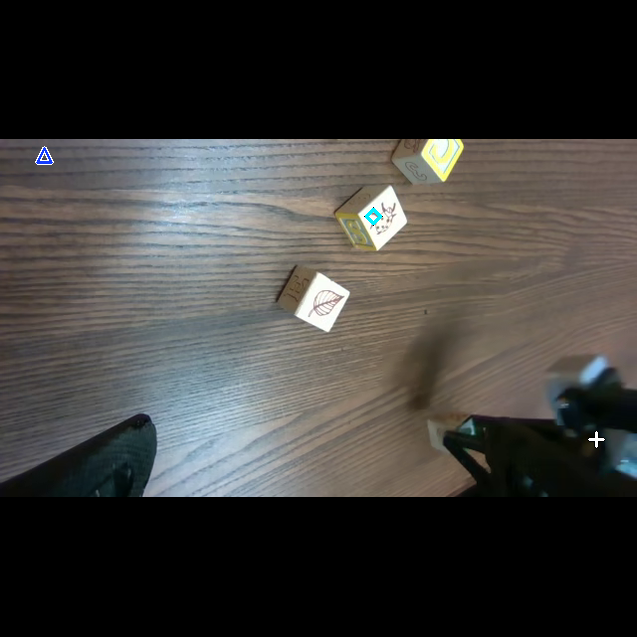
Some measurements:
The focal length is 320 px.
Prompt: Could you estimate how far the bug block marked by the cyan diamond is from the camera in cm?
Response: 20.3

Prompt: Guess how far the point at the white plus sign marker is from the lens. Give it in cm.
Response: 19.4

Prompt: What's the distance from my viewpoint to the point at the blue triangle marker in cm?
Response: 14.5

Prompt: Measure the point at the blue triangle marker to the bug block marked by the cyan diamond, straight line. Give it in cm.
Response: 16.9

